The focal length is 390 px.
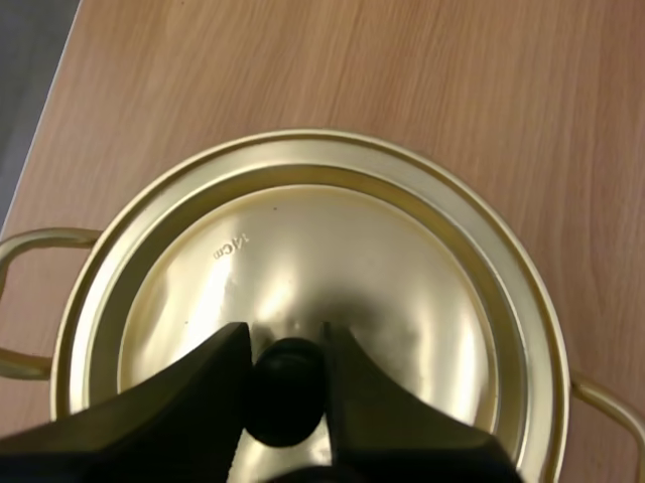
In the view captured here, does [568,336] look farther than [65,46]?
No

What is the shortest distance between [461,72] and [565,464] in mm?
199

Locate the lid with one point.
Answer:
[333, 253]

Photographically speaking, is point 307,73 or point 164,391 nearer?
point 164,391

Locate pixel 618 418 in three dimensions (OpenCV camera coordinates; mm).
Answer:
(133, 82, 179)

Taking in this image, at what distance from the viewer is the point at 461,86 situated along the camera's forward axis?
0.668 ft

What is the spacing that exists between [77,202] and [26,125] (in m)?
0.066

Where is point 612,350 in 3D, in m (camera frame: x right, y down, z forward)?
(0.136, 0.053, 0.187)

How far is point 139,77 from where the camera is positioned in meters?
0.216

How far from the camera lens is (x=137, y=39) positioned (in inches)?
8.58

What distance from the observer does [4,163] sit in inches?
8.93

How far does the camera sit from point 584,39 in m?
0.202

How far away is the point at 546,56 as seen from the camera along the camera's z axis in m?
0.202

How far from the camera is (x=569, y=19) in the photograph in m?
0.203

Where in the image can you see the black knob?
(284, 397)

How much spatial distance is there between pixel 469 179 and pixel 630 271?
0.294 ft

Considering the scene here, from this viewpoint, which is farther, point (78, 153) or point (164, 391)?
point (78, 153)

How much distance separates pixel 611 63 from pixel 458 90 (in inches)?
3.11

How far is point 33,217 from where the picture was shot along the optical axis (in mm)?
212
